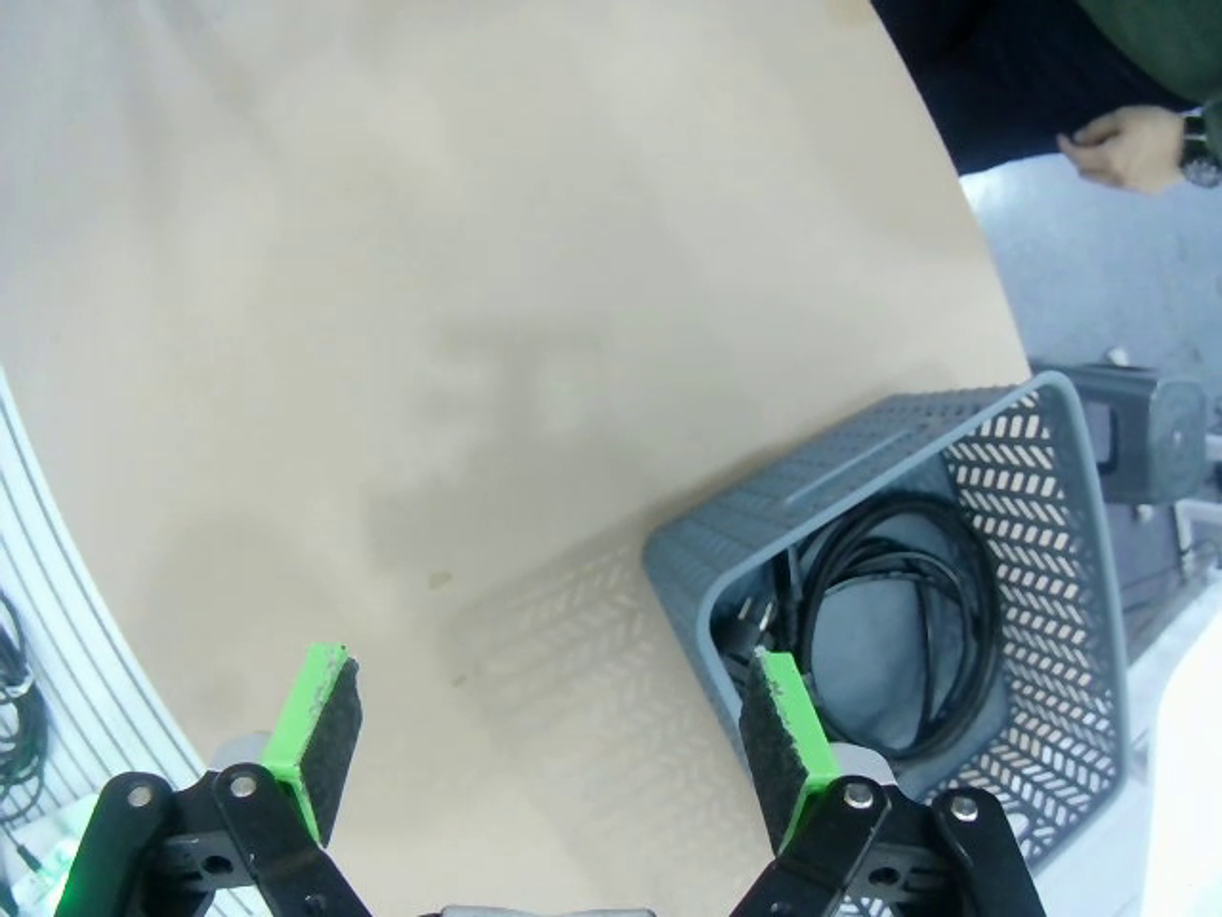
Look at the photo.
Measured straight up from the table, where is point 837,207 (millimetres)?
0 mm
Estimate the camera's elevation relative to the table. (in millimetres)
361 mm
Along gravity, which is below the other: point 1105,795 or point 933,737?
point 933,737
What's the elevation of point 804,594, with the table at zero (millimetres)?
19 mm
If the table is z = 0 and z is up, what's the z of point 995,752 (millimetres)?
16 mm
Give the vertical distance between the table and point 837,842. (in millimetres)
298 mm
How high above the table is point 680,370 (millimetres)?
0 mm
